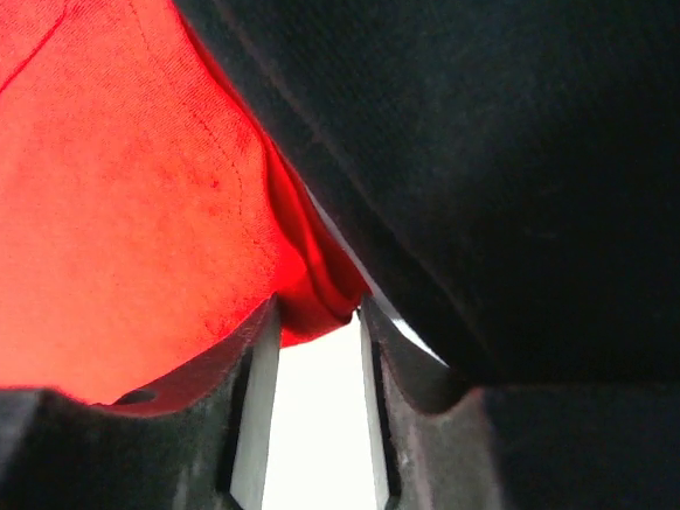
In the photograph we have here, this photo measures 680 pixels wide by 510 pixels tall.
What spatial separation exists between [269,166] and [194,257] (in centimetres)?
4.7

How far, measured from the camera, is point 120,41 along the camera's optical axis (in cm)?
13.4

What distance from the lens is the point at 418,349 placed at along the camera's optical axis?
4.04 inches

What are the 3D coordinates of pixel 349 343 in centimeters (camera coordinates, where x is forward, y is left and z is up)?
(16.1, -0.3, -3.1)

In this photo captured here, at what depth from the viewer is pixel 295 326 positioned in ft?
0.53

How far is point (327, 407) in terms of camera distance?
0.18 metres

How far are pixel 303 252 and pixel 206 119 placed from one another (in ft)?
0.17

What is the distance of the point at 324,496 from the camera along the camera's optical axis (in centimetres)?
20.3

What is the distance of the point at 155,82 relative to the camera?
0.14 metres

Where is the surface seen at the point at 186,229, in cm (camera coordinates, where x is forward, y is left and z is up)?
(15.8, 5.3, 0.9)

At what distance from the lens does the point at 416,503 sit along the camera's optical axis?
5.9cm

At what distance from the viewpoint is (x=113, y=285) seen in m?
0.18

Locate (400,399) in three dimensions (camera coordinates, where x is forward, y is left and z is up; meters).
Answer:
(0.072, -0.009, -0.023)

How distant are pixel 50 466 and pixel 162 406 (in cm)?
3.4

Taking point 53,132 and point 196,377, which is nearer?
point 196,377

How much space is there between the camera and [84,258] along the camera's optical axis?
0.579 ft

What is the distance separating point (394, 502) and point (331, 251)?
0.295 feet

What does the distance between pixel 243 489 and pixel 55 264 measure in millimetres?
141

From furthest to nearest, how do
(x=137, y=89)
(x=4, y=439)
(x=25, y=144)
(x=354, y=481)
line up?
1. (x=354, y=481)
2. (x=25, y=144)
3. (x=137, y=89)
4. (x=4, y=439)

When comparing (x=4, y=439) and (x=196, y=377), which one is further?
(x=196, y=377)

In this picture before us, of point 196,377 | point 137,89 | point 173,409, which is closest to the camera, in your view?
point 173,409

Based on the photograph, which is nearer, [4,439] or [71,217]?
[4,439]

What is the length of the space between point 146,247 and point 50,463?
140mm
